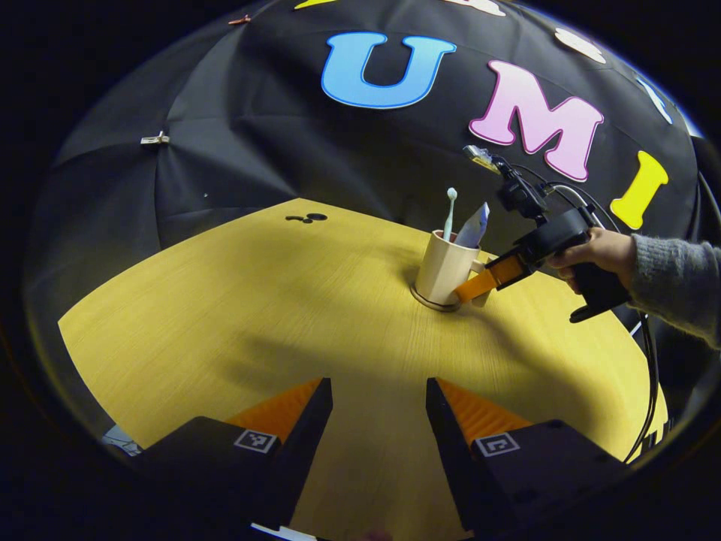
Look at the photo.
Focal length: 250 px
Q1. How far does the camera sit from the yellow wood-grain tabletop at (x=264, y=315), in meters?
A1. 0.261 m

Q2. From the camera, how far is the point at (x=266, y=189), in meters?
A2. 0.651 m

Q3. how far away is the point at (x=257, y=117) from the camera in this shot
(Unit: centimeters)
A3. 50.4 cm

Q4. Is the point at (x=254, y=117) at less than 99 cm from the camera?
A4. Yes

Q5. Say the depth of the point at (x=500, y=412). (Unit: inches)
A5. 3.4 in

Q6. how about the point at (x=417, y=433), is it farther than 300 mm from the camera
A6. No

